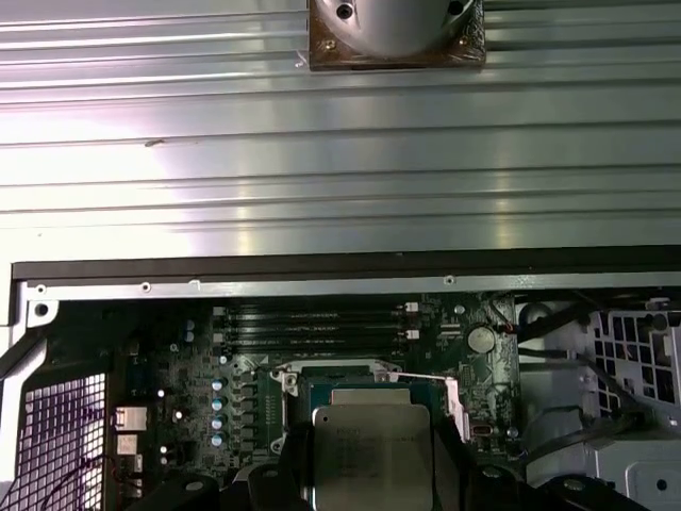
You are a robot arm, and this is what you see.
What is the distance between the camera and the cpu seen at (369, 452)?
Options: 14.9 cm | 10.7 cm
=> 14.9 cm
How far does the surface at (412, 168) lie from the point of view of this shot?
Options: 13.0 cm | 7.7 cm | 37.7 cm | 22.2 cm
=> 37.7 cm
What's the distance from my viewpoint to the surface at (547, 446)?
Options: 14.0 cm | 54.0 cm | 27.5 cm
=> 27.5 cm
